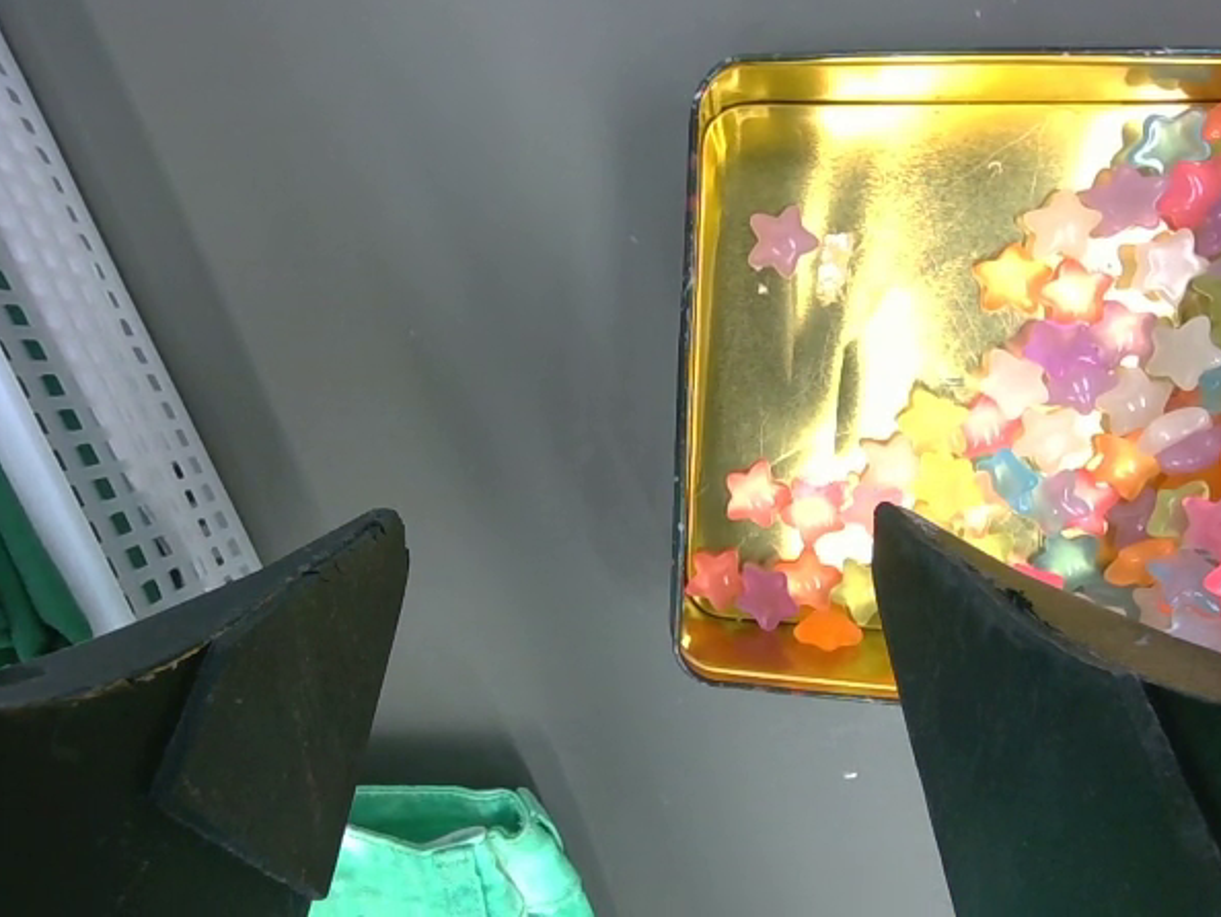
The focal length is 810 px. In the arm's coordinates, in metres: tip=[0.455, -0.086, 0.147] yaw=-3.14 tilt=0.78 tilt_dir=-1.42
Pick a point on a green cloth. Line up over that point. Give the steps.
Green cloth: pixel (453, 856)
Going straight down, the gripper lands at: (691, 446)
Gap right in the image: about -0.072 m
Gap up in the image: about -0.129 m
Image right, in the arm's axes = (cos(yaw), sin(yaw)) = (cos(-3.14), sin(-3.14)) = (-1.000, -0.002)
Image up, in the arm's axes = (-sin(yaw), cos(yaw)) = (0.002, -1.000)
Move = gap right * image right + gap up * image up = -0.072 * (-1.000, -0.002) + (-0.129) * (0.002, -1.000) = (0.072, 0.129) m
New position = tip + move = (0.455, -0.086) + (0.072, 0.129) = (0.527, 0.043) m
Distance to move = sqrt(0.072^2 + 0.129^2) = 0.148 m
Lined up before the move (within 0.02 m)? 0.148 >= 0.02, so no
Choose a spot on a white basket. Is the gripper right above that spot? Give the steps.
White basket: pixel (85, 383)
Going straight down, the gripper lands at: (691, 446)
Gap right in the image: about -0.174 m
Gap up in the image: about 0.023 m
Image right, in the arm's axes = (cos(yaw), sin(yaw)) = (cos(-3.14), sin(-3.14)) = (-1.000, -0.002)
Image up, in the arm's axes = (-sin(yaw), cos(yaw)) = (0.002, -1.000)
Move = gap right * image right + gap up * image up = -0.174 * (-1.000, -0.002) + 0.023 * (0.002, -1.000) = (0.174, -0.023) m
New position = tip + move = (0.455, -0.086) + (0.174, -0.023) = (0.629, -0.109) m
Distance to move = sqrt(0.174^2 + (-0.023)^2) = 0.176 m
Lined up (within 0.02 m)? 0.176 >= 0.02, so no
